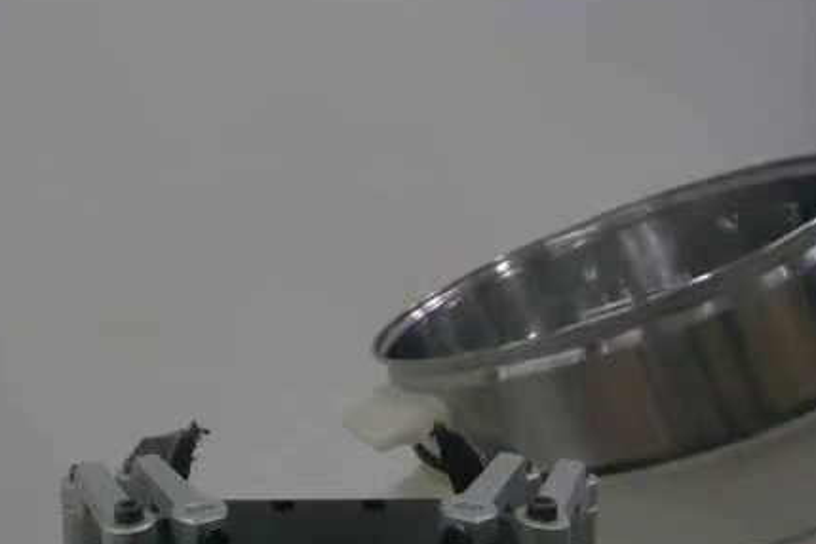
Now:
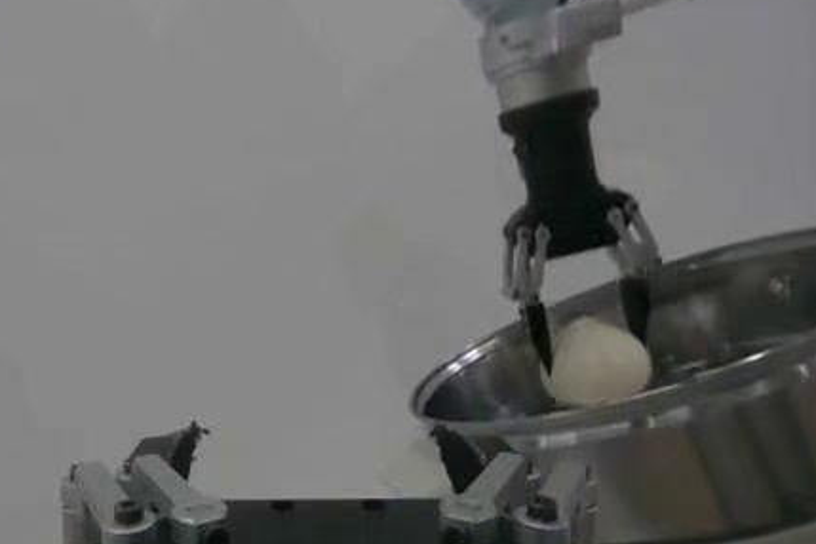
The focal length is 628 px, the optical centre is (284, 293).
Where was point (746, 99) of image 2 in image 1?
[698, 50]
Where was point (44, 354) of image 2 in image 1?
[0, 317]
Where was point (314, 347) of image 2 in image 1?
[277, 303]
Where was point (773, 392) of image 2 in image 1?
[719, 312]
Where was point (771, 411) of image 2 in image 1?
[717, 331]
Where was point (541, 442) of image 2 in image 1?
[501, 373]
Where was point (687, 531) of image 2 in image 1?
[639, 452]
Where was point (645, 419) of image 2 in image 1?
[599, 343]
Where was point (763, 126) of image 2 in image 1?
[714, 77]
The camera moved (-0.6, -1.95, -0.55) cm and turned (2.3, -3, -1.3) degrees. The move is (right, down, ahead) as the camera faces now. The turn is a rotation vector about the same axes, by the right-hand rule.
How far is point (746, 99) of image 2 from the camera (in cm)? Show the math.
Match in image 1: (698, 50)
Lens distortion: small
Without the rotation = (698, 50) rotated by (-2.3, 3, 1.3) degrees = (746, 80)
Parallax in y = 80 − 99 = -19 px
Pixels from centre = 80 − 293 = -213 px
Depth = (focal length × move down − pixels from centre × move ahead) / parallax = (628 × (-1.95) − (-213) × (-0.55)) / (-19) = (-1224.6 − 117.15) / (-19) = -1341.75 / (-19) = 70.6 cm
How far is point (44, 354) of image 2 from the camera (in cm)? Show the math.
Match in image 1: (0, 317)
Lens distortion: small
Without the rotation = (0, 317) rotated by (-2.3, 3, 1.3) degrees = (37, 336)
Parallax in y = 336 − 354 = -18 px
Pixels from centre = 336 − 293 = 43 px
Depth = (focal length × move down − pixels from centre × move ahead) / parallax = (628 × (-1.95) − 43 × (-0.55)) / (-18) = (-1224.6 − (-23.65)) / (-18) = -1200.95 / (-18) = 66.7 cm
